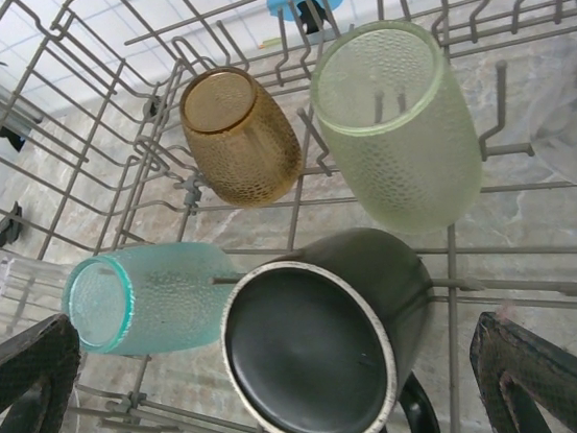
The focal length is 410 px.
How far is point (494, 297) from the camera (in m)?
0.249
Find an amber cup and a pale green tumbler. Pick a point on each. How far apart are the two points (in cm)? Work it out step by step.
Amber cup: at (241, 137), depth ≈ 23.5 cm
Pale green tumbler: at (389, 103), depth ≈ 16.9 cm
Gap in the image plane ≈ 6.5 cm
Depth gap = 23.5 - 16.9 = 6.6 cm
Straight-line distance = √(gap in the image plane² + depth gap²) = √(6.5² + 6.6²) = 9.3 cm
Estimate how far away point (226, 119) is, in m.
0.234
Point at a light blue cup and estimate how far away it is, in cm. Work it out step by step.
Pixel: (141, 301)
Opposite edges: (145, 246), (154, 352)
Size in the image = √((154 - 145)² + (352 - 246)²) = 106 px
Actual size ≈ 6.3 cm
Depth = focal length × actual size / size in the image = 410 × 6.3 / 106 = 24.4 cm
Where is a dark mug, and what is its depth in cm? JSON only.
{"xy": [325, 327], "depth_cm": 16.6}
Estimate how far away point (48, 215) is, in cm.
54.5
